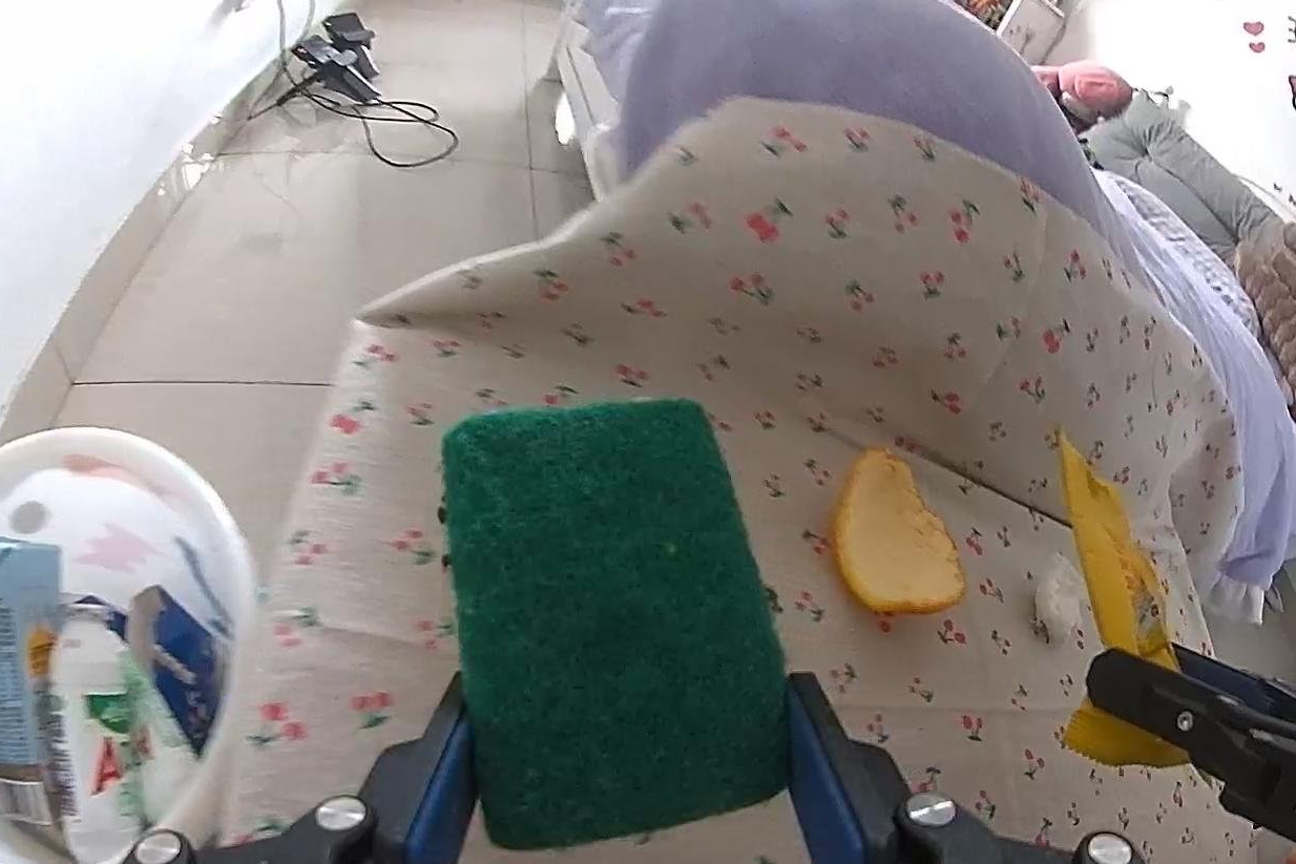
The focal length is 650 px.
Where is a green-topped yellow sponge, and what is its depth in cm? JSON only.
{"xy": [602, 603], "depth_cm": 11.1}
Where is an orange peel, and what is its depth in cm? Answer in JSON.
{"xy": [896, 550], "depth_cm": 25.8}
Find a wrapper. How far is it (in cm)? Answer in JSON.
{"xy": [1106, 561], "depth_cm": 16.7}
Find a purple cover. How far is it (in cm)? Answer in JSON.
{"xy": [817, 46], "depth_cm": 21.1}
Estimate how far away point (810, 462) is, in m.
0.297
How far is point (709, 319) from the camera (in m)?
0.267
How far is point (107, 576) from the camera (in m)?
0.259
